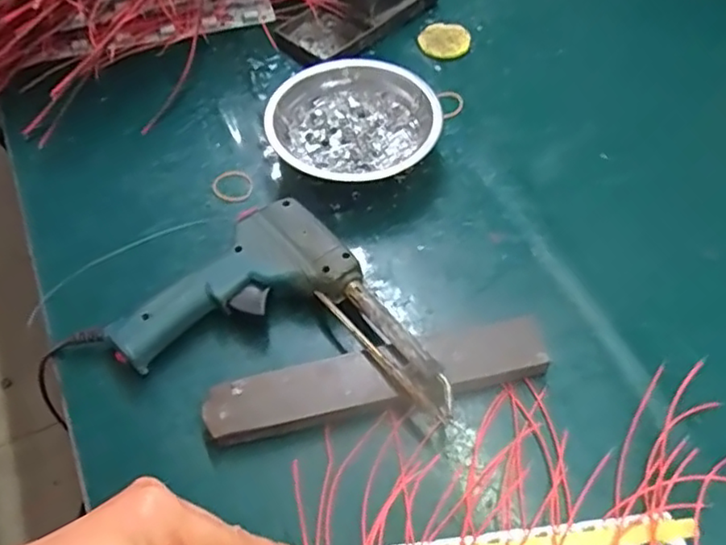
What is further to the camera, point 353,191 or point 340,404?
point 353,191

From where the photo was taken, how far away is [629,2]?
58.9 centimetres

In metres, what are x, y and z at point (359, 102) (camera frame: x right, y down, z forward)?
(-0.003, -0.137, 0.508)

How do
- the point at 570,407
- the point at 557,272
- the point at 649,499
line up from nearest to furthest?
the point at 649,499 < the point at 570,407 < the point at 557,272

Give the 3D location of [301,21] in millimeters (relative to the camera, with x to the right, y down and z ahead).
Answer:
(-57, -233, 583)

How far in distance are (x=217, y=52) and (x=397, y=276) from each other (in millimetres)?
293

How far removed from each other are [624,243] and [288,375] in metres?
0.246

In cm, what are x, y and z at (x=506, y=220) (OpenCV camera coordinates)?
(10.3, -3.7, 45.0)

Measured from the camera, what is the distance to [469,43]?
56.3 centimetres

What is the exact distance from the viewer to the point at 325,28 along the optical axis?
577 mm

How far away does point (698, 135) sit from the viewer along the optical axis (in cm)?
48.3

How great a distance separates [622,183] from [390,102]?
0.188 metres

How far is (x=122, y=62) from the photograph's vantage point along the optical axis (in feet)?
1.876

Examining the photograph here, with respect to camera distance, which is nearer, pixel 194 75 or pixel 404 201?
pixel 404 201

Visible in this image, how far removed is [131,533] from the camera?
26.5cm

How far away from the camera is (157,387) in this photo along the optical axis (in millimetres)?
386

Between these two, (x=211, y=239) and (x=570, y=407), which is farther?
(x=211, y=239)

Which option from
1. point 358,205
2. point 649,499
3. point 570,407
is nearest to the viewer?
point 649,499

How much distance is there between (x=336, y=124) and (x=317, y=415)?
0.799ft

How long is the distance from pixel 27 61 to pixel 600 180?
0.499 meters

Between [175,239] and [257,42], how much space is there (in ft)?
0.762

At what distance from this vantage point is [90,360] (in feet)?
1.291

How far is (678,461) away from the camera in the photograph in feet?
1.124
